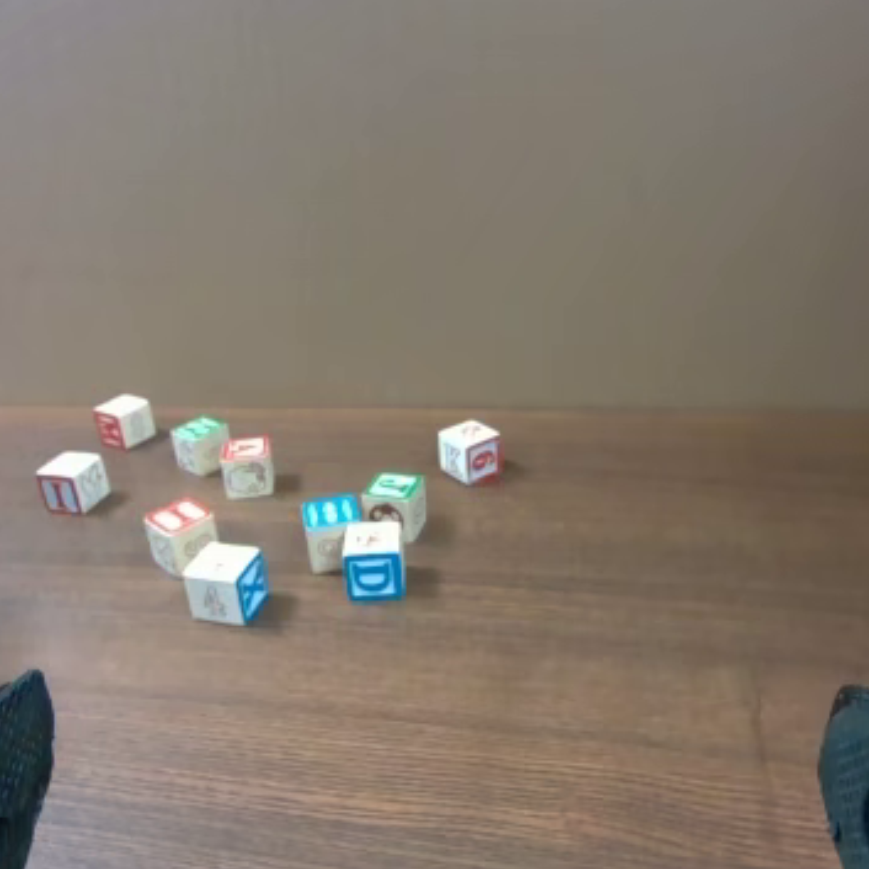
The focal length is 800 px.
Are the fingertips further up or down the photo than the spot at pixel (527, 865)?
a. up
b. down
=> a
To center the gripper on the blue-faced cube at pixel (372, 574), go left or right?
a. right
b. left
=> b
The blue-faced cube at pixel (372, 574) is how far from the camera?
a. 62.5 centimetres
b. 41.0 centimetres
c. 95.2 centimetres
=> b
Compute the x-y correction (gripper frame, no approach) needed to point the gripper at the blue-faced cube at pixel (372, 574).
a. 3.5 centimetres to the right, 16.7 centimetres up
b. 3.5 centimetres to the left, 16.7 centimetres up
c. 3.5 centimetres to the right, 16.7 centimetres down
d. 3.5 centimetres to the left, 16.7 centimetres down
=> d
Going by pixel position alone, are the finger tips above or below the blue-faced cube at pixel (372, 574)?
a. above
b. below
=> b
